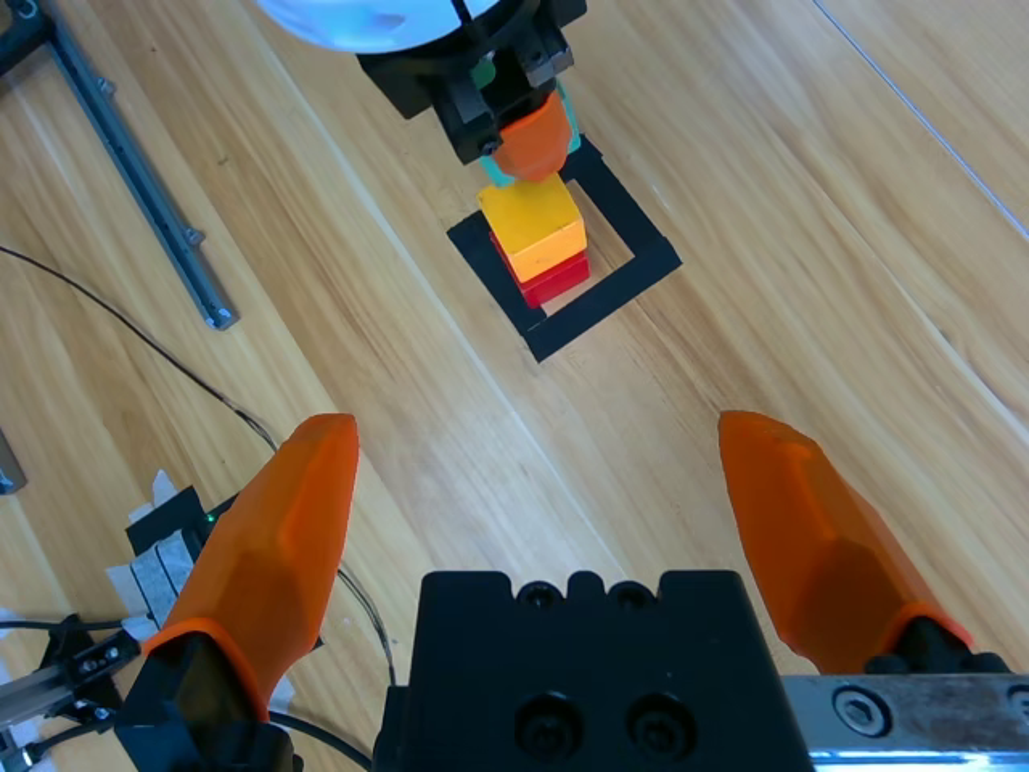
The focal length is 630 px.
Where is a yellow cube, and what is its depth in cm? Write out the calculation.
Location: (534, 217)
Edges: (497, 239), (572, 201)
Apparent size = √((572 − 497)² + (239 − 201)²) = 84 px
Physical size ≈ 4.0 cm
Distance from the camera = focal length × physical size / apparent size = 630 × 4.0 / 84 = 30.0 cm
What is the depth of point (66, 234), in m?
0.436
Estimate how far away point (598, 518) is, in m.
0.361
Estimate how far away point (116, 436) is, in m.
0.415
